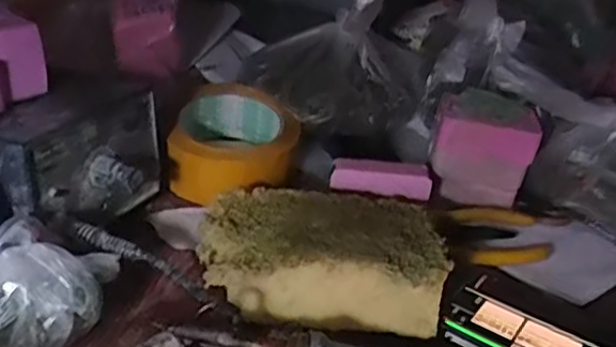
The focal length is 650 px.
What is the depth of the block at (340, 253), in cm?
39.2
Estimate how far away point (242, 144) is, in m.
0.475
